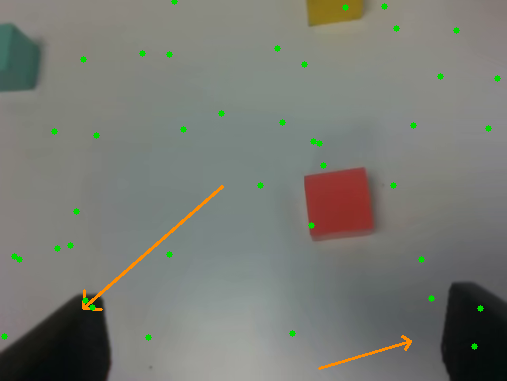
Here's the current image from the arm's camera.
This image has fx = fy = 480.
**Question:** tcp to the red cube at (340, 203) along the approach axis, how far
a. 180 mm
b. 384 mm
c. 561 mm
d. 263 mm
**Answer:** a.

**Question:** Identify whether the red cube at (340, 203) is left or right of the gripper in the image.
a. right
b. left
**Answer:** a.

